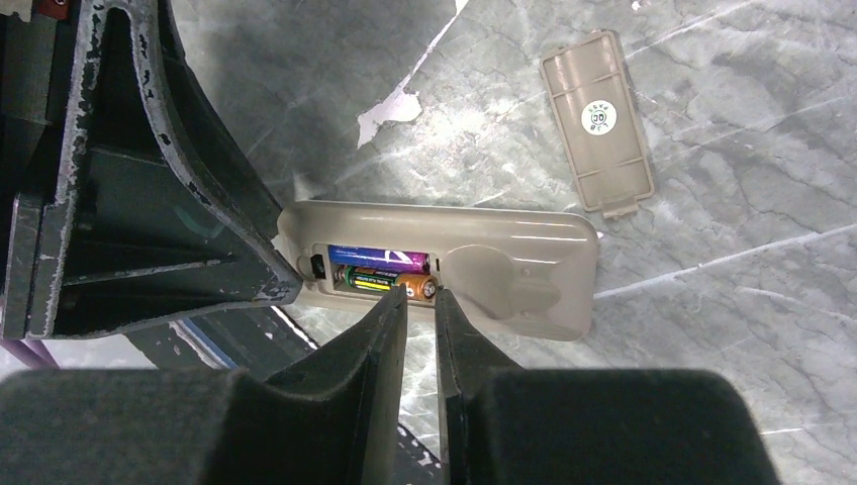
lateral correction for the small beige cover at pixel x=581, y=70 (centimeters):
right by 5.3
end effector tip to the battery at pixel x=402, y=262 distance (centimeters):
2.5
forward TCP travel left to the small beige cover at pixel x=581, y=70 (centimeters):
5.2
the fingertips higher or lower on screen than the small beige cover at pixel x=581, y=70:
lower
